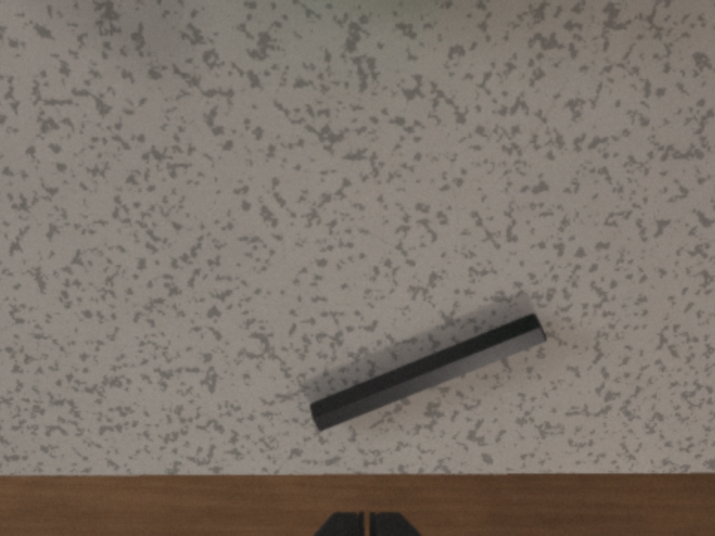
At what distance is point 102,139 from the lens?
0.174 meters

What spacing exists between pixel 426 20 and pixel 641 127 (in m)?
0.060

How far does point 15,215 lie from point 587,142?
0.147m

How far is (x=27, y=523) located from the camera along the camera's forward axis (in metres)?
0.528

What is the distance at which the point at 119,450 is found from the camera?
212mm

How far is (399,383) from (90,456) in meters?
0.098

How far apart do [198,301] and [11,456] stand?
0.080m

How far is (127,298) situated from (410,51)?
3.91 inches

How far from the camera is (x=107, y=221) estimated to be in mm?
183

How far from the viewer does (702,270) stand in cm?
19.2

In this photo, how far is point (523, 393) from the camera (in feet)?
0.677

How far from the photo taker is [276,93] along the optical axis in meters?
0.171

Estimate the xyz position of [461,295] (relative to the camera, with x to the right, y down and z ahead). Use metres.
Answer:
(0.028, 0.008, 0.193)

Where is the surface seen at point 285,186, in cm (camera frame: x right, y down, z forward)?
(-1.9, -2.1, 18.0)

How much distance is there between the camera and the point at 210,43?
16.6cm

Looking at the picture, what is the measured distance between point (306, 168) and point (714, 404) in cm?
13.9

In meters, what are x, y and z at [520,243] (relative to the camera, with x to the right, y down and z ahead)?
(0.043, -0.007, 0.188)

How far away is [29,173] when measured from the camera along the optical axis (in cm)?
17.7
